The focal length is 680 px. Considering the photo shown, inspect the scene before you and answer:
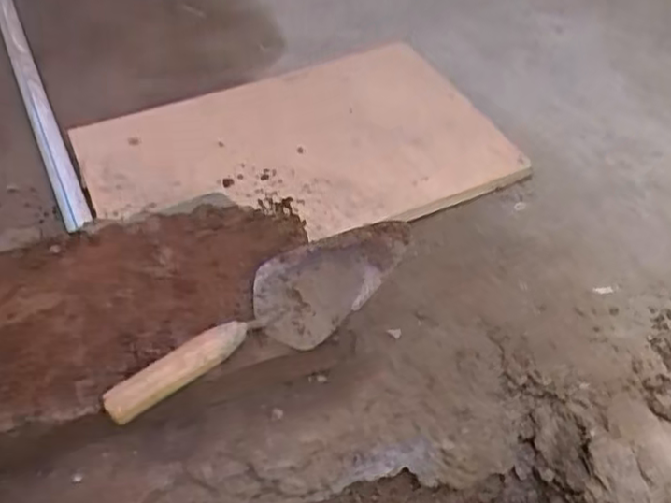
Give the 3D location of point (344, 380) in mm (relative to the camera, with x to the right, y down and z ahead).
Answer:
(9, 132, 698)

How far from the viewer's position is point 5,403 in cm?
56.2

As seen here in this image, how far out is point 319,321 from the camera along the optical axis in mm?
631

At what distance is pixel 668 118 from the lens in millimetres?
1002

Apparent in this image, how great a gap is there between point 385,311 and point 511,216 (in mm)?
229

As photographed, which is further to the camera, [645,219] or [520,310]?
[645,219]

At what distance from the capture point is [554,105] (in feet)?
3.34

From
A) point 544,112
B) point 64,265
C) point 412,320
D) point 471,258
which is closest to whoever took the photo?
point 64,265

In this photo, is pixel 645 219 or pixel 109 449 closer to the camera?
pixel 109 449

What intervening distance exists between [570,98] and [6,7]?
793 mm

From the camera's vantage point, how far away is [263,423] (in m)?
0.65

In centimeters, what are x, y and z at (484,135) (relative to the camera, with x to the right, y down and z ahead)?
(19.6, -15.3, 89.2)

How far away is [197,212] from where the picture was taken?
690mm

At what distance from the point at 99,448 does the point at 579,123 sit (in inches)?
30.49

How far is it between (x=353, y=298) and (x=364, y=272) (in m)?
0.03

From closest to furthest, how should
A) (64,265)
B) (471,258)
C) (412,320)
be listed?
(64,265), (412,320), (471,258)

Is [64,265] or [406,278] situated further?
[406,278]

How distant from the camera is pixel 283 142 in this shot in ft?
2.95

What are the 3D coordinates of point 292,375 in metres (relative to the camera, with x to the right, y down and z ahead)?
(-0.042, 0.119, 0.649)

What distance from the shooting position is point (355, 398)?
0.68m

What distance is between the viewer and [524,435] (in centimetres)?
73.9

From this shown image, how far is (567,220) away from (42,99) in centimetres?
64.7

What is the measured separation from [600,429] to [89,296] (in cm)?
51.2
